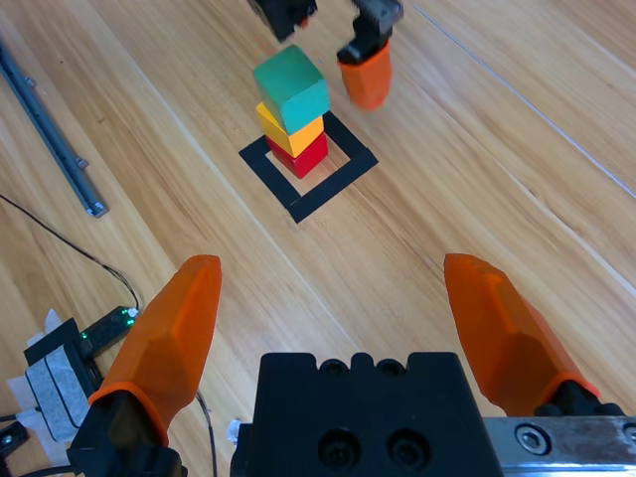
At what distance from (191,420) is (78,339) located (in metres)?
0.129

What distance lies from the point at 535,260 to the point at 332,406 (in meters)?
0.335

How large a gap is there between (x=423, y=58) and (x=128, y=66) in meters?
0.334

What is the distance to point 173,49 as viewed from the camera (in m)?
0.447

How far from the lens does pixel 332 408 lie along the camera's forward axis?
73mm

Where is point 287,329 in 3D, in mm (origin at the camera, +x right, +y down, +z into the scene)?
(-27, 75, 353)

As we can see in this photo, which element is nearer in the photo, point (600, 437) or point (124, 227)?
point (600, 437)

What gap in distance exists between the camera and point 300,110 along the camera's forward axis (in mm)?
290

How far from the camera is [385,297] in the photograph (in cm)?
35.2

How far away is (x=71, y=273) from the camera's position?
1.270 ft

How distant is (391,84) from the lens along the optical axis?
0.407m

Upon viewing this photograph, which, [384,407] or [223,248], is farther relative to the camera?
[223,248]

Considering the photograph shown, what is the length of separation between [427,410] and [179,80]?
1.501 ft

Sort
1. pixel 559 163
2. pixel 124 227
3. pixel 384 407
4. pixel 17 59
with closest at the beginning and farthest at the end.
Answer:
pixel 384 407, pixel 559 163, pixel 124 227, pixel 17 59

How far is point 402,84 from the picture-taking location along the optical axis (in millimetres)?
406

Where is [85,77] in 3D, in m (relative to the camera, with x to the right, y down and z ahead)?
(-0.270, -0.198, 0.448)

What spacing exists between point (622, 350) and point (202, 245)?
383mm

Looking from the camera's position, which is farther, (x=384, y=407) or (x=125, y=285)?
(x=125, y=285)

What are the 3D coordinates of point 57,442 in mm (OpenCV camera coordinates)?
(-233, 175, 344)

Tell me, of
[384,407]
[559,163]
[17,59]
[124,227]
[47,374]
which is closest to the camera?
[384,407]

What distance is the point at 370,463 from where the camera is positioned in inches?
2.51

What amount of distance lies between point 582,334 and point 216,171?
37.1 cm

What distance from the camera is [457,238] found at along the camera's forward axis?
35.9cm
